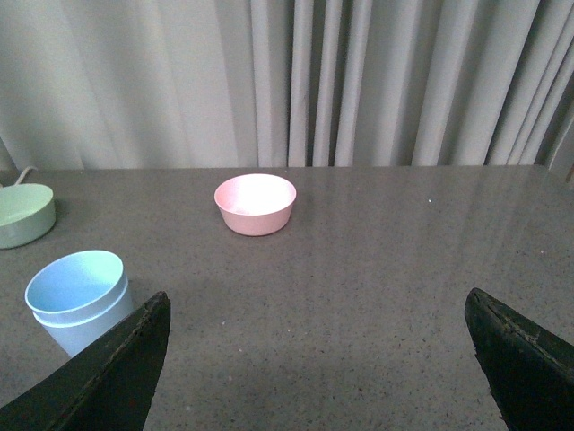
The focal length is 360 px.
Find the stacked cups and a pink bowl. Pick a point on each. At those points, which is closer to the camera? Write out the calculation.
Stacked cups: at (76, 297), depth ≈ 34.3 cm
Pink bowl: at (256, 203), depth ≈ 57.7 cm
Depths: 34.3 < 57.7
Answer: stacked cups
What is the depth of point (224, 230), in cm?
52.7
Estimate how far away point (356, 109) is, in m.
0.633
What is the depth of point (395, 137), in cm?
68.7
